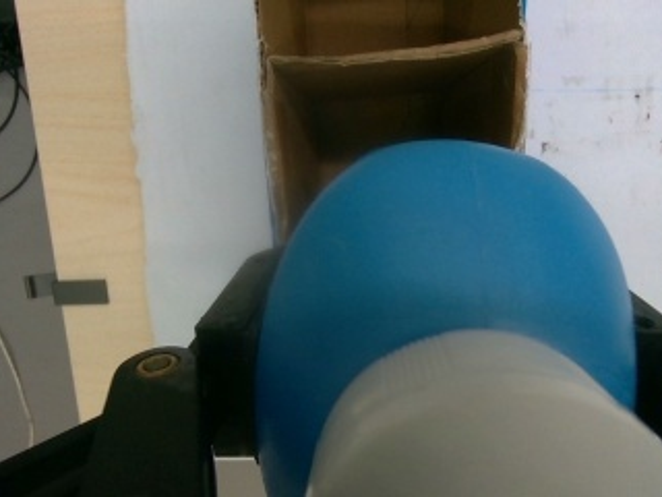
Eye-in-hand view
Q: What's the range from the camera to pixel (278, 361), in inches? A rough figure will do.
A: Its depth is about 3 in.
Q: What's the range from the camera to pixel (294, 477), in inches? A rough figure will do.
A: Its depth is about 3 in.
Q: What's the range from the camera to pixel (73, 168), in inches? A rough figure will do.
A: Its depth is about 15 in.
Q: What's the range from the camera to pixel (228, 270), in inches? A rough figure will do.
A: Its depth is about 14 in.
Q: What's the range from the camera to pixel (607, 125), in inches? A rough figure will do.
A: Its depth is about 12 in.
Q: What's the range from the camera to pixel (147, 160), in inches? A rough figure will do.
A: Its depth is about 14 in.
